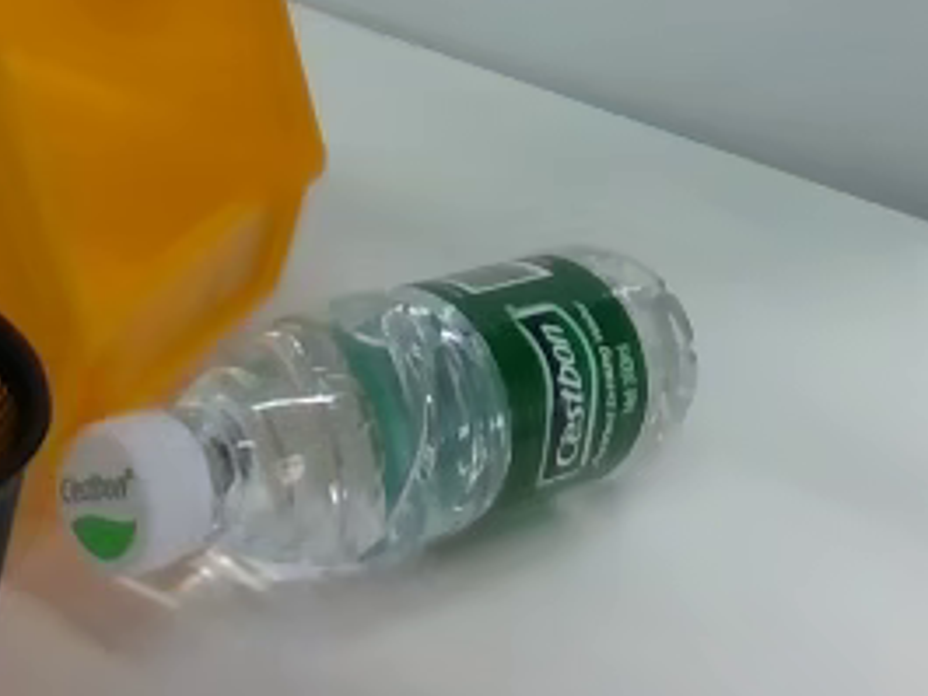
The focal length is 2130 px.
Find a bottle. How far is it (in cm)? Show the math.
Position in the image: (358, 435)
Edge pixels: (334, 306), (422, 546)
Size in the image = √((422 - 334)² + (546 - 306)²) = 256 px
Physical size ≈ 5.7 cm
Depth = focal length · physical size / size in the image = 2130 · 5.7 / 256 = 47.4 cm
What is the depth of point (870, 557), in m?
0.56
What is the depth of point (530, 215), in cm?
72.2
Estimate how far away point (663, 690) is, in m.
0.48
